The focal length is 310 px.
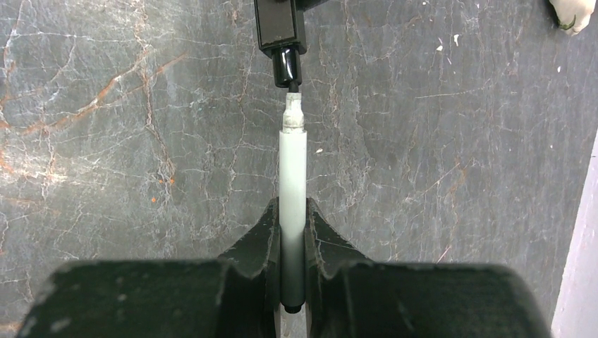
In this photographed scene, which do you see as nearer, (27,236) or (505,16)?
(27,236)

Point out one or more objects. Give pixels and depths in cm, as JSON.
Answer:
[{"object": "pen cap", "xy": [285, 65], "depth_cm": 9.5}, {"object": "white-barrelled pen", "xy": [293, 170], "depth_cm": 9.9}]

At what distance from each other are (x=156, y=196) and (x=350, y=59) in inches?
6.73

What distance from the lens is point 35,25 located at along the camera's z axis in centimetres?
14.9

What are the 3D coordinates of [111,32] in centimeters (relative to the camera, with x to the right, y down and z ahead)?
(-10.0, -7.5, 16.3)

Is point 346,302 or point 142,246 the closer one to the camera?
point 346,302

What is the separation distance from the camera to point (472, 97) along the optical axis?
1.019 ft

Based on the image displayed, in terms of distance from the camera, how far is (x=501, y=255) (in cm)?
37.3

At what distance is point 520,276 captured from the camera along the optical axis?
0.397 m

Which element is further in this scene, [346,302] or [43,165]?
[43,165]

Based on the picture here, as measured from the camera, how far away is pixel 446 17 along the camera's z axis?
0.915 feet

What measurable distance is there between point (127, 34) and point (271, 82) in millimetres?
88

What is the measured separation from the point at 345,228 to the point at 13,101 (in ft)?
0.733

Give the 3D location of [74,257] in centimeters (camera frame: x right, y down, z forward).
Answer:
(-12.4, 4.9, 16.8)

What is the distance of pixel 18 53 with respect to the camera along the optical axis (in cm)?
14.7

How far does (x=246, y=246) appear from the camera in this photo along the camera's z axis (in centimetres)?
8.7

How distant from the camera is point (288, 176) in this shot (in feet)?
0.328

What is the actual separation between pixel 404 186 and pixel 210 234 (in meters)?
0.177
